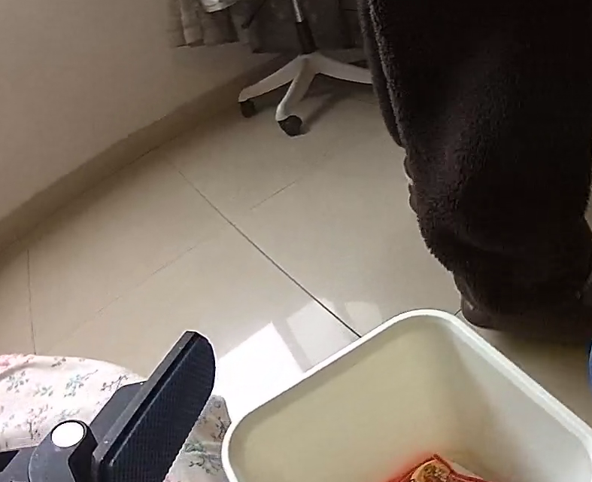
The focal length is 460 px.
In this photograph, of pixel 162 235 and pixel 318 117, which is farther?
pixel 318 117

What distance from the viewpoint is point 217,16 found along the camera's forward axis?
1496 millimetres

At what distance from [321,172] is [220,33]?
76.1 cm

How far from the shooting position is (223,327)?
33.73 inches

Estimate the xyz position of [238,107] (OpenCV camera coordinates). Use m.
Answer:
(-0.235, -0.503, 1.730)

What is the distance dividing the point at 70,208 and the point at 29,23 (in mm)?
661

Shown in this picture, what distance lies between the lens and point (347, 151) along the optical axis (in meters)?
1.21

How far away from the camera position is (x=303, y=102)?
1569mm

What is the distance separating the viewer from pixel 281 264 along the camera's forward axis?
0.94 m

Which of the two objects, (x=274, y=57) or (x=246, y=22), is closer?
(x=246, y=22)

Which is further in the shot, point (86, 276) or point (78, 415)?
point (86, 276)

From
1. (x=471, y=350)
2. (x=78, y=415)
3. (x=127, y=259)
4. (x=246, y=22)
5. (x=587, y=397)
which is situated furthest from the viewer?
(x=246, y=22)

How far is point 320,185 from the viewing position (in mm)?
1114

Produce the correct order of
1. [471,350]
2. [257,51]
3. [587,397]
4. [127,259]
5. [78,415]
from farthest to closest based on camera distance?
[257,51] > [127,259] > [587,397] > [78,415] > [471,350]

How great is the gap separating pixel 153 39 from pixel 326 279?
1189mm

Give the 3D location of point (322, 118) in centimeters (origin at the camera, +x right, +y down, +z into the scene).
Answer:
(7.5, -37.9, 141.6)

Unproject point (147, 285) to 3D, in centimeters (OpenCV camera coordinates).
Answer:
(-34.7, 10.5, 103.9)

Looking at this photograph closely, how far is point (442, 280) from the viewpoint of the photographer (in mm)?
759

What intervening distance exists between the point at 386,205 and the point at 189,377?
35.57 inches

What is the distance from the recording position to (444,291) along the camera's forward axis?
73.8 cm

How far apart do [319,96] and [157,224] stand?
72.9 cm

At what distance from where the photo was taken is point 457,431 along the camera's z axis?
1.442 feet

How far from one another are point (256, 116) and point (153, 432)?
158.4 centimetres
